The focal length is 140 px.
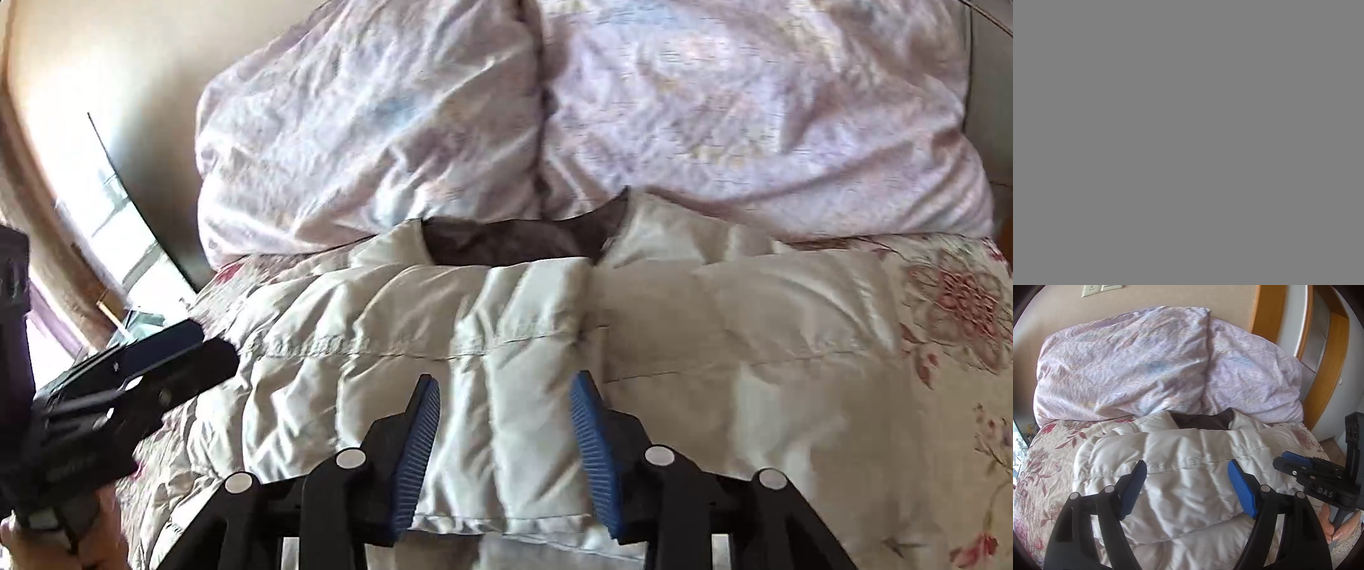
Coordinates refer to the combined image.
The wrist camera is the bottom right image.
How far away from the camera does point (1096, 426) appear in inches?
12.11

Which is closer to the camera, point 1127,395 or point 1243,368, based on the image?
point 1127,395

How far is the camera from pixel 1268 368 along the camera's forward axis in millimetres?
375

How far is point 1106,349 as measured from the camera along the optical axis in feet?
0.88

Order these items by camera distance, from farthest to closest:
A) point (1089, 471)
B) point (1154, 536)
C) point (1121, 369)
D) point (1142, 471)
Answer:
point (1121, 369) → point (1089, 471) → point (1154, 536) → point (1142, 471)

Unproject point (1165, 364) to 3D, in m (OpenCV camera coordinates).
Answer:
(-0.056, -0.165, 0.317)

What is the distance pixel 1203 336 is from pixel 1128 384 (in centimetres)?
24.8

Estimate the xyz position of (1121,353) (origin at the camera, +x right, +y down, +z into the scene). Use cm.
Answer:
(-17.7, -20.0, 28.8)

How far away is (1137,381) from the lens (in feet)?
1.03

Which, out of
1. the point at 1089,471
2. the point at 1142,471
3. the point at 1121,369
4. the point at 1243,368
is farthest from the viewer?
the point at 1243,368

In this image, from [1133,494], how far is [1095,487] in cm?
12.7

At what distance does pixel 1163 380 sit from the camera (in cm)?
31.7

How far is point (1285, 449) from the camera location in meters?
0.26

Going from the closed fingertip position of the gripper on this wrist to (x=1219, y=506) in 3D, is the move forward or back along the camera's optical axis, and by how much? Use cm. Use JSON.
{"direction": "forward", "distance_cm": 3.7}

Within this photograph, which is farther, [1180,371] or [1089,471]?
[1180,371]

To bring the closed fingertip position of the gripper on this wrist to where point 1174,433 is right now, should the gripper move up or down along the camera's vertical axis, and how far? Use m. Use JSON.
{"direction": "up", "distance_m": 0.025}

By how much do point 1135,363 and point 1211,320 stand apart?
28.0cm

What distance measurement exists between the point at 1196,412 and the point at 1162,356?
178 millimetres

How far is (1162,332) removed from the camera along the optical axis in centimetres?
28.7

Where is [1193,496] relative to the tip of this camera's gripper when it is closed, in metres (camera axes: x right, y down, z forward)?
(0.007, 0.059, 0.038)

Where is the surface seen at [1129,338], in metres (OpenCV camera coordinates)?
(-0.153, -0.236, 0.272)

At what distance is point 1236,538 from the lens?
0.14m

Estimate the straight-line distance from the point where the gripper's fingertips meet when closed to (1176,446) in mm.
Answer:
90

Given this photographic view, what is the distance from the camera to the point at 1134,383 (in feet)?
1.03

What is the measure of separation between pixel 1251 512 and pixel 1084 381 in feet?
1.43

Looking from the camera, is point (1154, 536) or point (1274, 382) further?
point (1274, 382)

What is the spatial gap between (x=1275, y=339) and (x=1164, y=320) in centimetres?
50.4
